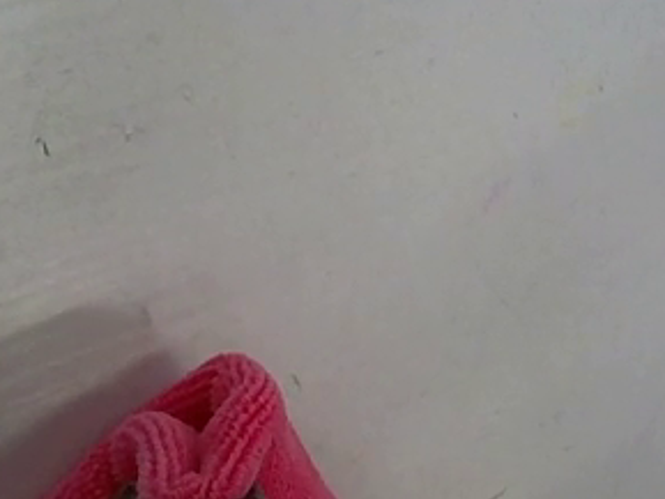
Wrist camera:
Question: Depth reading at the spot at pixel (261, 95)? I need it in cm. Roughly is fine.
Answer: 18 cm.

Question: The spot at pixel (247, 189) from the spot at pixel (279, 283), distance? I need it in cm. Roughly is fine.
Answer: 2 cm.

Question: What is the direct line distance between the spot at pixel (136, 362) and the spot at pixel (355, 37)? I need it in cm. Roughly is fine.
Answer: 8 cm.

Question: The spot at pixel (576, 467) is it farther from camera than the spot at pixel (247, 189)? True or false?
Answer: True.

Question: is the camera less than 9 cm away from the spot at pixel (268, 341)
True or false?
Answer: False.

